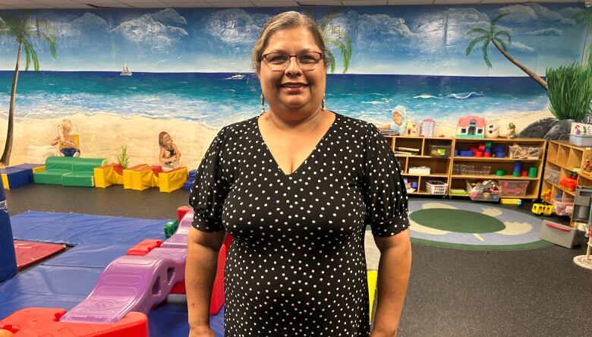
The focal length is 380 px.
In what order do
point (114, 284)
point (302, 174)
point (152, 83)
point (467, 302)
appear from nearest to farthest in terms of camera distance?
1. point (302, 174)
2. point (114, 284)
3. point (467, 302)
4. point (152, 83)

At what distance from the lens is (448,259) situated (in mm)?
3734

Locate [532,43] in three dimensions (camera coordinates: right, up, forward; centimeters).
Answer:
(363, 192, 585)

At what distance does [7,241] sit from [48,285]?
1.58 feet

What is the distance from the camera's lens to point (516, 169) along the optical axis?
5902 millimetres

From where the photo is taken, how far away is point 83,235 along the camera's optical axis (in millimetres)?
4051

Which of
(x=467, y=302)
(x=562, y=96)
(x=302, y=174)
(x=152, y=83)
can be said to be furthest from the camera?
(x=152, y=83)

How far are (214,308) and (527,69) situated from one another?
19.2 ft

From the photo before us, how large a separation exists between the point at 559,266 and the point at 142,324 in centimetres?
367

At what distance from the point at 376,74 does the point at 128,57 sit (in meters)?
4.42

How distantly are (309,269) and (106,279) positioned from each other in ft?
5.86

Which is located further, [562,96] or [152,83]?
[152,83]

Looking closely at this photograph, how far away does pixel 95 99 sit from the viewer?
277 inches

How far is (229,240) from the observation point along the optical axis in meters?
3.18

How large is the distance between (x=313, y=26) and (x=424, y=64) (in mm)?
5574

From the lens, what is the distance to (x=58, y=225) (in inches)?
172

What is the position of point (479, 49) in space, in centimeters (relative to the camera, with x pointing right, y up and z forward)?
(287, 186, 596)

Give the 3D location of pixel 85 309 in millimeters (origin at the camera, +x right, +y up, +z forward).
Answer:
(-1108, -741, 2006)

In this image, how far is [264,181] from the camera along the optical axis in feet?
3.47

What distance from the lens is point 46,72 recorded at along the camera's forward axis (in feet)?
23.3

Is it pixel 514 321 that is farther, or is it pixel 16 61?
pixel 16 61

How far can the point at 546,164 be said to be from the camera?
5.74 m

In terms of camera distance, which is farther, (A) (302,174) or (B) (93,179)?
(B) (93,179)
